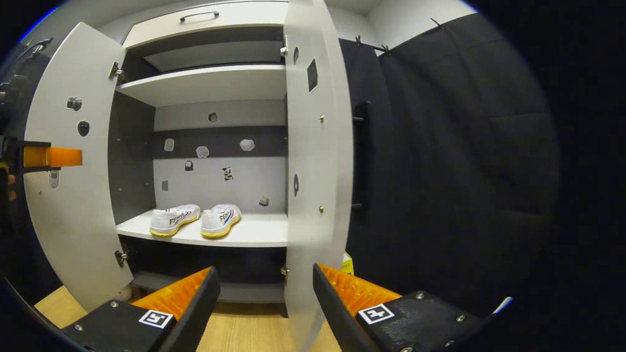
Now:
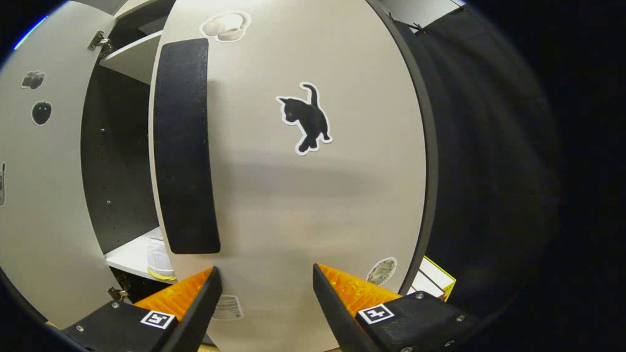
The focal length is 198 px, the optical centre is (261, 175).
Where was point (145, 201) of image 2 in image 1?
[145, 188]
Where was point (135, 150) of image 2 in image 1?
[140, 153]
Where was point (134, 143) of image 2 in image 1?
[139, 147]
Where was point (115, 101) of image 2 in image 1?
[127, 114]
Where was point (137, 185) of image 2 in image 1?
[140, 180]
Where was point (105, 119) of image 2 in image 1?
[120, 128]
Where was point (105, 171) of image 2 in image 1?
[120, 169]
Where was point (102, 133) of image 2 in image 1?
[118, 139]
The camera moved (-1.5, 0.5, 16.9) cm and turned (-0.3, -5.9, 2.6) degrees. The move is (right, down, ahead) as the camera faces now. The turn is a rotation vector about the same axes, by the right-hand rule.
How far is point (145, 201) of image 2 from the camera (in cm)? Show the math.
Same point in image 1: (145, 188)
Lens distortion: too large to triangulate
Estimated depth ≈ 48.9 cm
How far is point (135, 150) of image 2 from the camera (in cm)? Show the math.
Same point in image 1: (140, 153)
Lens distortion: too large to triangulate
Estimated depth ≈ 45.6 cm
